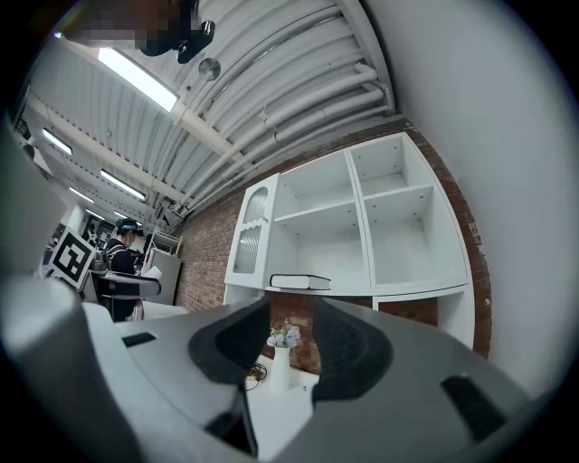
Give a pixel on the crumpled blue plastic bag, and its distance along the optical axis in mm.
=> I can't see the crumpled blue plastic bag here.
Give me the range from the camera to point (187,175). (in mm) Reply in plain English.
=> The camera is 2163 mm from point (187,175).
Could you estimate how far point (215,181) is from the camera, in mm? Reply in plain English.
=> Maybe 1756 mm.
